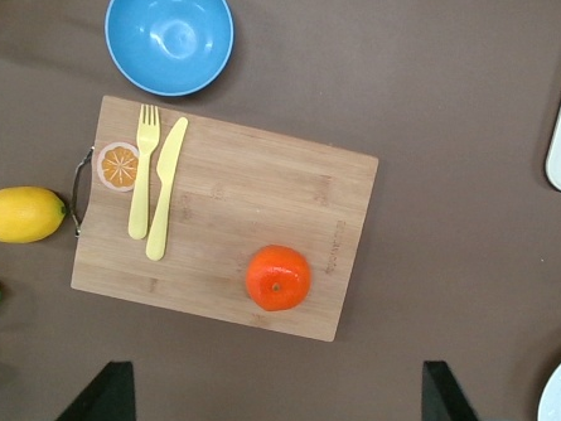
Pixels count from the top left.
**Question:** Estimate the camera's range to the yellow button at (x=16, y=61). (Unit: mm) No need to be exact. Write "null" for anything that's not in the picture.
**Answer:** null

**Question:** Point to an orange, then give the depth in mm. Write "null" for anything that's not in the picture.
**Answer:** (x=276, y=279), 545 mm

